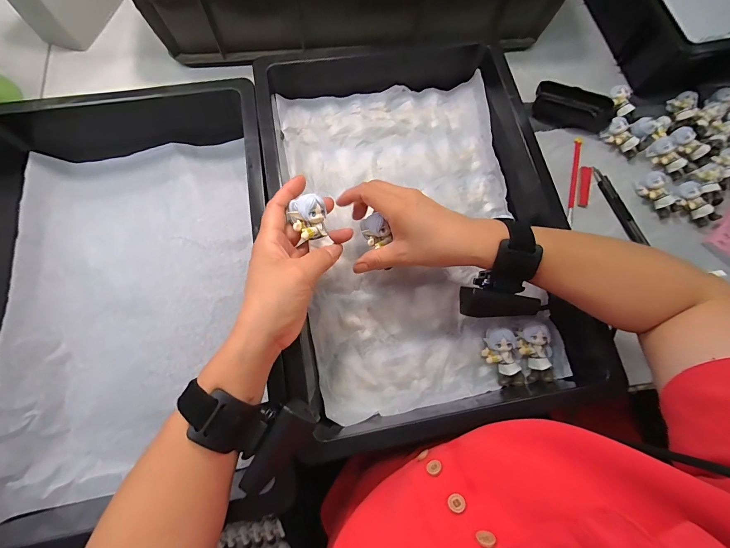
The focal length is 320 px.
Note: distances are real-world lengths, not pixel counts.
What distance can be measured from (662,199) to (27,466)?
80.3cm

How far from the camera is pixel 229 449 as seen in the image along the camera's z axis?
22.5 centimetres

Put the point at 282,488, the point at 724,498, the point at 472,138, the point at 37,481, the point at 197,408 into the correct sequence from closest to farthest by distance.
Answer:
the point at 724,498 < the point at 197,408 < the point at 282,488 < the point at 37,481 < the point at 472,138

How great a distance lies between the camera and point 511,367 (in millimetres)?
353

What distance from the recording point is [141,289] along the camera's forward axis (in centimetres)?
37.2

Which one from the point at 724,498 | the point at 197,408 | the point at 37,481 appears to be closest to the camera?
the point at 724,498

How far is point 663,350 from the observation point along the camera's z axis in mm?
275

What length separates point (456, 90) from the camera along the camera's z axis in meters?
0.463

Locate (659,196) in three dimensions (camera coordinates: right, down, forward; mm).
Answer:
(394, -104, 432)

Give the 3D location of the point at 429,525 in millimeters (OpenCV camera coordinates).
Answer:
(43, 166, 214)

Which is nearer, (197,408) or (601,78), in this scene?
(197,408)

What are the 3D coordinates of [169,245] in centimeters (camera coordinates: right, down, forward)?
(-23.5, -3.4, 38.9)

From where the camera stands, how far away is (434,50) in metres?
0.443

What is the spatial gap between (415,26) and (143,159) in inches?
16.57

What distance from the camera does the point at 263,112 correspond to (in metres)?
0.363

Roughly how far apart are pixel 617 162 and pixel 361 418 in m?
0.503

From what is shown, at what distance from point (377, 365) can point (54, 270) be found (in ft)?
1.267

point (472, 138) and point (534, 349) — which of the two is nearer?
point (534, 349)

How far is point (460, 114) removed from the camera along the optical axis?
451 mm

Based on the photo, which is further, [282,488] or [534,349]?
[534,349]

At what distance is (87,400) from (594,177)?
2.309ft

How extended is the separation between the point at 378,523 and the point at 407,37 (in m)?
0.584

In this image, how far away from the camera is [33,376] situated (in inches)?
13.50
